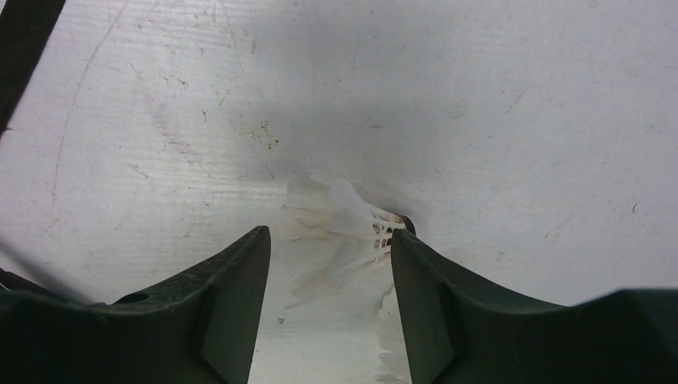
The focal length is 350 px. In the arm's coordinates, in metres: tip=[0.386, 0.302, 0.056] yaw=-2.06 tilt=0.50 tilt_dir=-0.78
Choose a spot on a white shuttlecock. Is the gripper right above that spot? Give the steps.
White shuttlecock: pixel (389, 331)
Where the gripper would land: (315, 188)
Error right in the picture ≈ 0.052 m
Error up in the picture ≈ -0.115 m
Picture right, in the arm's axes = (cos(yaw), sin(yaw)) = (cos(-2.06), sin(-2.06)) = (-0.470, -0.883)
Picture up, in the arm's axes = (-sin(yaw), cos(yaw)) = (0.883, -0.470)
Move = error right * picture right + error up * picture up = 0.052 * (-0.470, -0.883) + (-0.115) * (0.883, -0.470) = (-0.126, 0.008) m
Target = tip + move = (0.386, 0.302) + (-0.126, 0.008) = (0.260, 0.310) m
Distance to move = sqrt((-0.126)^2 + 0.008^2) = 0.126 m
Lined up (within 0.02 m)? 0.126 >= 0.02, so no
